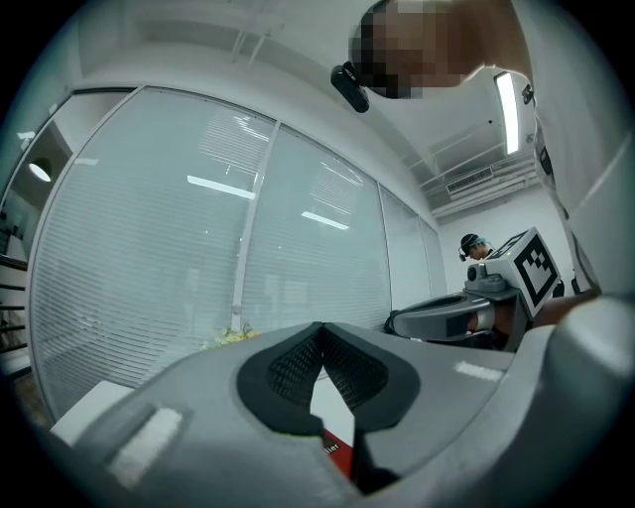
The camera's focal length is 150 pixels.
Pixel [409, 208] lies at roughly 178.0 cm from the camera.
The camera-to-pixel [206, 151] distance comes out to 56.6 cm.
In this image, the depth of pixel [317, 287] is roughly 77.0 cm.
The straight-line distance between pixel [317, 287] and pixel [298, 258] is 18.4 cm.
